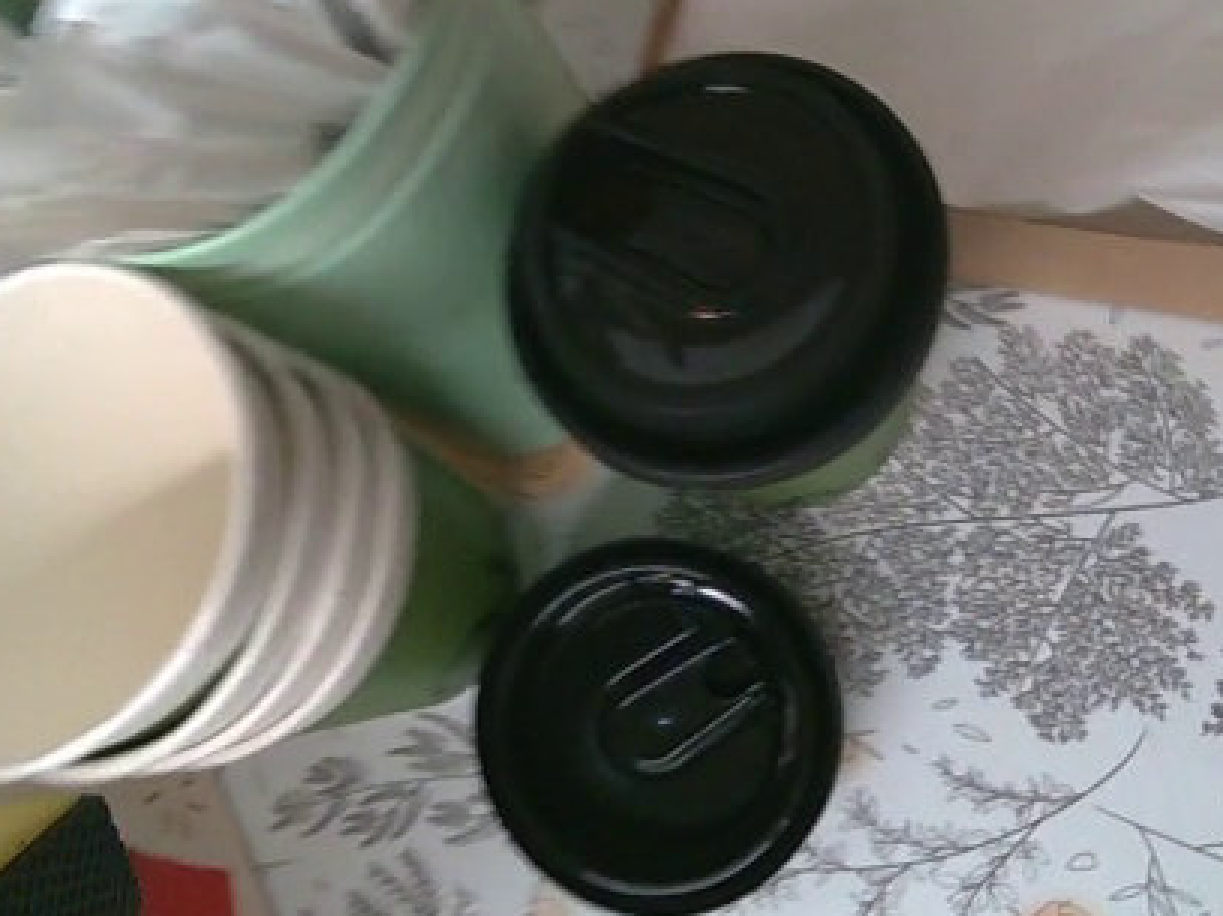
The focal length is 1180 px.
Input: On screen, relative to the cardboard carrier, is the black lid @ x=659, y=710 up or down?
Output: Down.
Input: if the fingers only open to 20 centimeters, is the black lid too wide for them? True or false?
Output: False.
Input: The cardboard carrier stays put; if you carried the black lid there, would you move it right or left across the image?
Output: Right.
